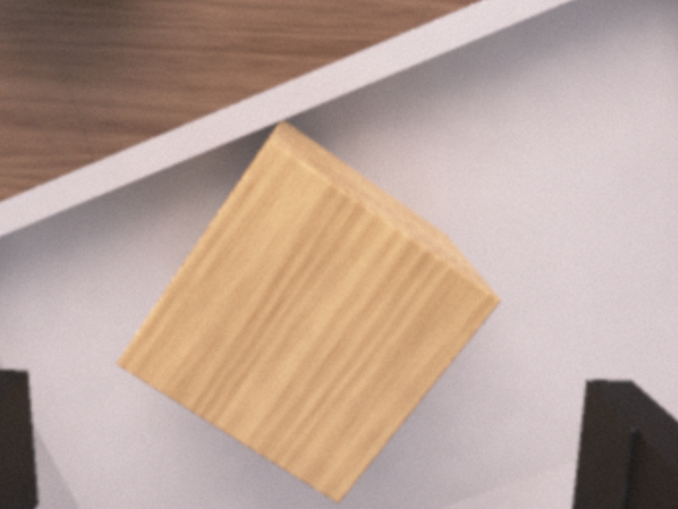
Sighting down the gripper, is the tray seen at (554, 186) within 3 centimetres of that line? Answer yes or no. Answer: No.
For this image, determine the depth of the tray. Answer: 18.2 centimetres.
Lining up with the cube seen at (310, 316) — what's the left/right and up/down move for the gripper? Answer: 0.1 centimetres to the right, then 1.0 centimetres up.
